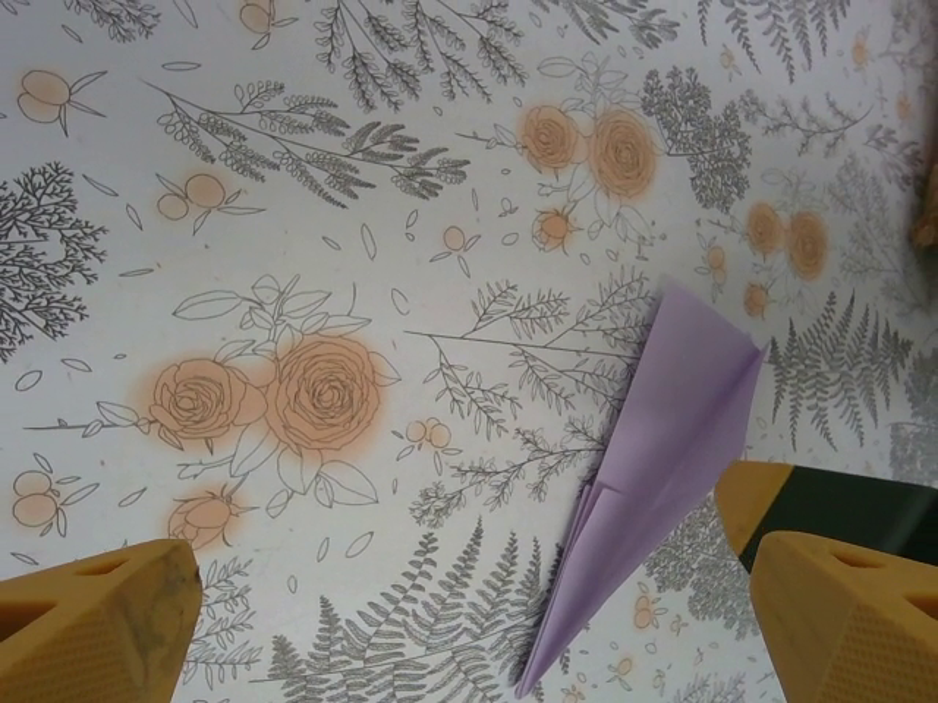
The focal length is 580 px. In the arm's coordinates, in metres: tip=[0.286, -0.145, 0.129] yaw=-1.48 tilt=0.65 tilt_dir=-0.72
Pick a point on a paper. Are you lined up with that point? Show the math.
Paper: at (682, 423)
Spot straight below the gripper: (305, 449)
Gap right in the image ≈ 0.187 m
Gap up in the image ≈ -0.006 m, ignoring height (the point only appears above the landing spot because of the viewpoint)
Image right, in the arm's axes = (cos(yaw), sin(yaw)) = (cos(-1.48), sin(-1.48)) = (0.091, -0.996)
Image up, in the arm's axes = (-sin(yaw), cos(yaw)) = (0.996, 0.091)
Move = gap right · image right + gap up · image up = 0.187 · (0.091, -0.996) + (-0.006) · (0.996, 0.091) = (0.011, -0.187) m
Goal = tip + move = (0.286, -0.145) + (0.011, -0.187) = (0.297, -0.332) m
Length of the move = √(0.011² + (-0.187)²) = 0.187 m
Lined up (within 0.02 m)? 0.187 ≥ 0.02, so no
